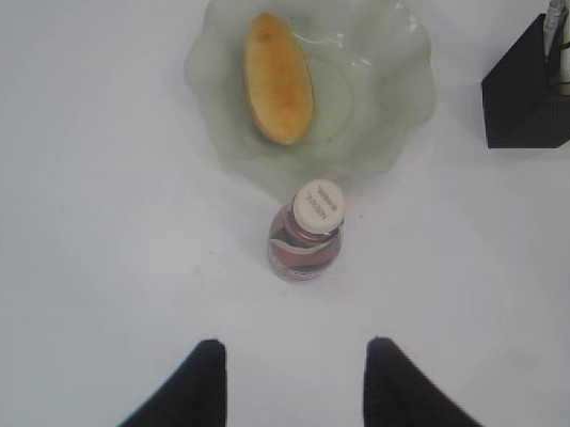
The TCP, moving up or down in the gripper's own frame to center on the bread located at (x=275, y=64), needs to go 5.0cm up.
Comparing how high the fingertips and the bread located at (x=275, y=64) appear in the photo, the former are lower.
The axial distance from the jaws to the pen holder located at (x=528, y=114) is 35.2cm.
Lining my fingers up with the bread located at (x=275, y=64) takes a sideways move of 1.4cm to the left.
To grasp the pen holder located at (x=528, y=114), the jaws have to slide right.
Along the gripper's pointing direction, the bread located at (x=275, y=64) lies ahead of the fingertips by 36.7cm.
